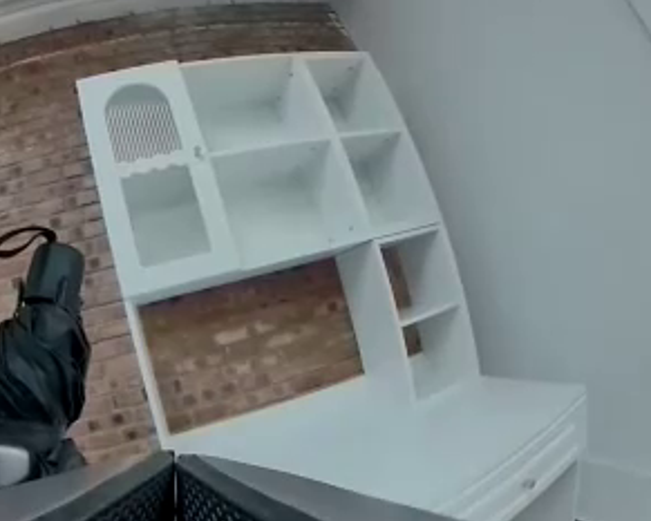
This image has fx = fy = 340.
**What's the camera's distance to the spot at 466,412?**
~90.3 centimeters.

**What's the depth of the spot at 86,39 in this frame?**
~106.6 centimeters.

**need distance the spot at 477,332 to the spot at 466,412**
~61.7 centimeters.

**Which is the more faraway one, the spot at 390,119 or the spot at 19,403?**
The spot at 390,119.

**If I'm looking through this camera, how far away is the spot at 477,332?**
~146.1 centimeters.

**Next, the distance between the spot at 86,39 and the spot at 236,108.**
~77.2 centimeters.

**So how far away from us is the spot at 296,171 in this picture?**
~118.6 centimeters.

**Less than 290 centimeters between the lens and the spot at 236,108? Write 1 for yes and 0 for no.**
1

